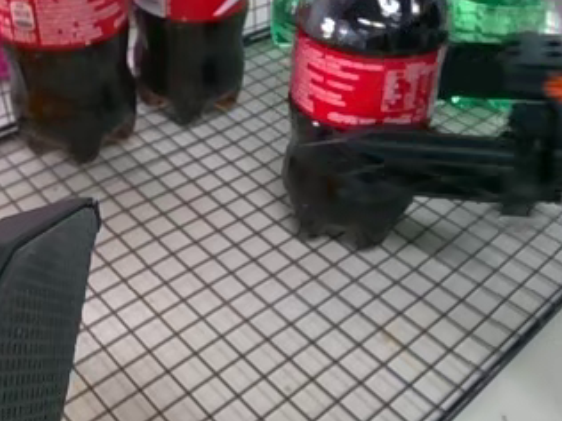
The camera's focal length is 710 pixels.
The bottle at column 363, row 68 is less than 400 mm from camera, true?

Yes

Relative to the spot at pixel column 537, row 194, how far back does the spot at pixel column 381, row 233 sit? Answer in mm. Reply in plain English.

The depth of the spot at pixel column 381, row 233 exceeds that of the spot at pixel column 537, row 194 by 42 mm.

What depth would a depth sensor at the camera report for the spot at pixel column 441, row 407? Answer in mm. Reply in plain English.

The range from the camera to the spot at pixel column 441, row 407 is 255 mm.

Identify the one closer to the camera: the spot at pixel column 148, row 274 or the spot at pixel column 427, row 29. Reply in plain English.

Between the spot at pixel column 148, row 274 and the spot at pixel column 427, row 29, the one closer to the camera is the spot at pixel column 427, row 29.

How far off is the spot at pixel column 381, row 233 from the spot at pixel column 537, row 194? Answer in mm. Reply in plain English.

The actual distance between the spot at pixel column 537, row 194 and the spot at pixel column 381, row 233 is close to 69 mm.

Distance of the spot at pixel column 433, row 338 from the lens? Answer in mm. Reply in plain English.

The camera depth at the spot at pixel column 433, row 338 is 277 mm.

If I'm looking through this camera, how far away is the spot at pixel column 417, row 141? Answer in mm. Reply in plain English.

Measured from the camera, the spot at pixel column 417, row 141 is 263 mm away.

